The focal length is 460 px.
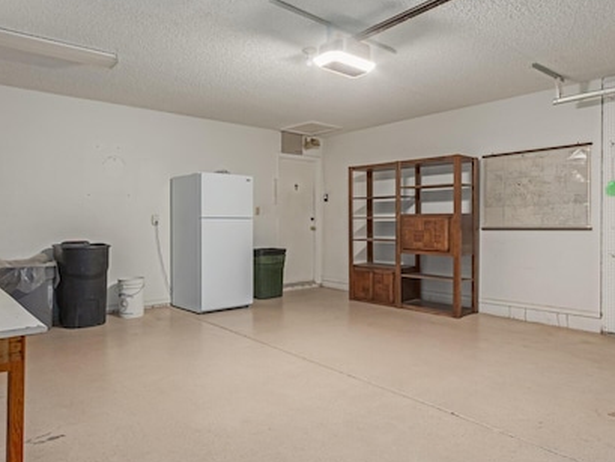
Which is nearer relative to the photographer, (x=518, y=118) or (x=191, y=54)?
(x=191, y=54)

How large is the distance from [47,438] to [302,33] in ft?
10.2

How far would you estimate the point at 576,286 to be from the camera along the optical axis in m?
4.83

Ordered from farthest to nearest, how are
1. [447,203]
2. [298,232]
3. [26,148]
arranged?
[298,232]
[447,203]
[26,148]

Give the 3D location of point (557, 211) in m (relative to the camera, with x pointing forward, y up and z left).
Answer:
(4.97, 0.21, -2.66)

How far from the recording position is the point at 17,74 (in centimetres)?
438

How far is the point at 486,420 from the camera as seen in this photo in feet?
8.56

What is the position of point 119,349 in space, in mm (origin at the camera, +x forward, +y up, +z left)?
(3922, -1034, 1638)

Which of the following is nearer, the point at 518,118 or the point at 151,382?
the point at 151,382

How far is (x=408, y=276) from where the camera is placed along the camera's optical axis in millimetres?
5937

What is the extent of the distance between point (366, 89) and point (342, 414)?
3.45 meters

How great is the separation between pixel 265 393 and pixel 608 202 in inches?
152

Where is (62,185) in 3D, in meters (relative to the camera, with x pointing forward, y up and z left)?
(5.17, 0.52, 2.81)

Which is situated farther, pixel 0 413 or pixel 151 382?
pixel 151 382

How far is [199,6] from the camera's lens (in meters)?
3.04

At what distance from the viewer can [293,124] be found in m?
6.66

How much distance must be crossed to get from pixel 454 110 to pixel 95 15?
4316mm

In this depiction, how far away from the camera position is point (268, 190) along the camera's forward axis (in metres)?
7.07

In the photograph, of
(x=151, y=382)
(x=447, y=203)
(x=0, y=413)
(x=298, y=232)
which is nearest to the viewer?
(x=0, y=413)

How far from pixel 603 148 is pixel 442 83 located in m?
1.69

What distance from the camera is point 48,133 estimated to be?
507 cm

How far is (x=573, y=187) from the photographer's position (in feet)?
15.9

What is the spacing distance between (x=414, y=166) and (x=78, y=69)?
4.05 metres
